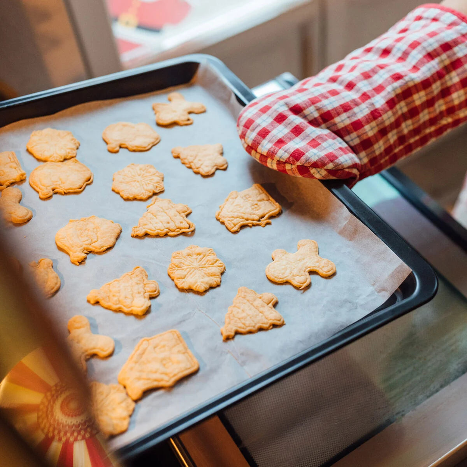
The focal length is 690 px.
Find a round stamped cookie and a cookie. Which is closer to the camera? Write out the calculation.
Round stamped cookie: at (53, 144), depth ~ 76.1 cm
Cookie: at (157, 364), depth ~ 58.0 cm
Depths: 58.0 < 76.1
Closer: cookie
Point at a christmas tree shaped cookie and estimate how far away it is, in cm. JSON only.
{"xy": [126, 292], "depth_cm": 62.8}
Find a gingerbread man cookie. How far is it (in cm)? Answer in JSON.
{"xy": [298, 265], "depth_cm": 65.3}
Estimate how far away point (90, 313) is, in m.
0.621
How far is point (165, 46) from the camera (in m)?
1.024
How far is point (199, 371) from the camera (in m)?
0.584
